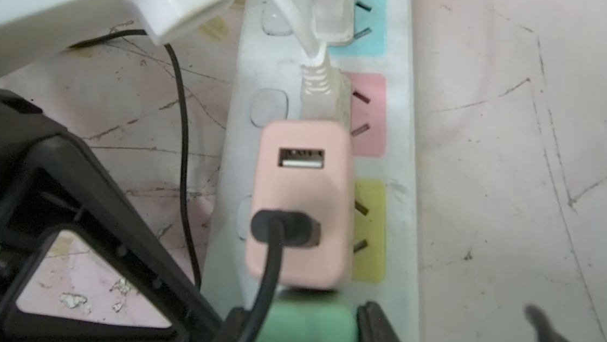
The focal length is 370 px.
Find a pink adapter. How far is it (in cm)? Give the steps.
Pixel: (303, 170)
Edges: (252, 201), (353, 206)
Apparent size = √((353 − 252)² + (206 − 201)²) = 101 px
True size ≈ 2.7 cm
Distance = focal length × true size ÷ apparent size = 370 × 2.7 ÷ 101 = 9.9 cm
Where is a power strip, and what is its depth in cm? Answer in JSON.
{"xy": [375, 59], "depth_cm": 15.8}
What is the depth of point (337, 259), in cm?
9.1
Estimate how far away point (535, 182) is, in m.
0.17
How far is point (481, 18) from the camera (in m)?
0.19
